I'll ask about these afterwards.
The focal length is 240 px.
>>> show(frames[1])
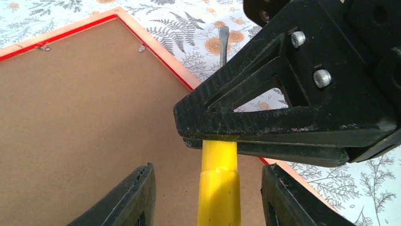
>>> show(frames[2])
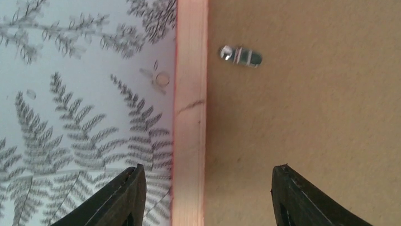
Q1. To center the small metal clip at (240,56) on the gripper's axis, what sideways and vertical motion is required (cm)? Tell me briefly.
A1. 1.8 cm right and 3.3 cm up, roughly.

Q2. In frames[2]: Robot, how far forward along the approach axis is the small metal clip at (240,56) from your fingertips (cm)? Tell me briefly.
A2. 5.5 cm or so.

